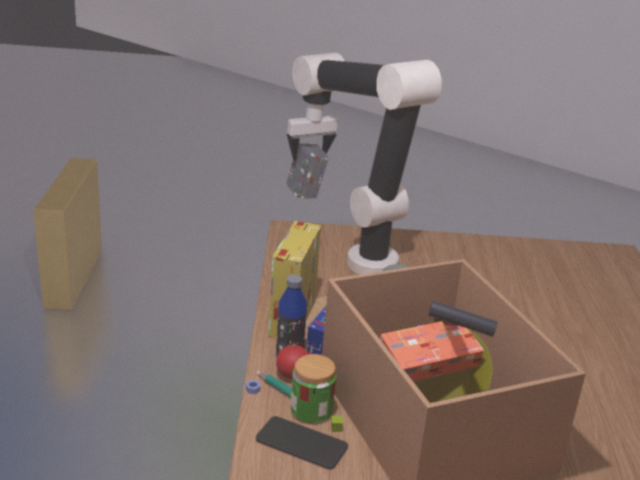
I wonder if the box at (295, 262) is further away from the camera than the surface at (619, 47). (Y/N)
N
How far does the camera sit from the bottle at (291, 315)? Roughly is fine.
6 feet
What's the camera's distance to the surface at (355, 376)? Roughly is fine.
5 feet
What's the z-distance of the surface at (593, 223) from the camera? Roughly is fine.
14 feet
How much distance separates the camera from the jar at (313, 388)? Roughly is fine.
5 feet
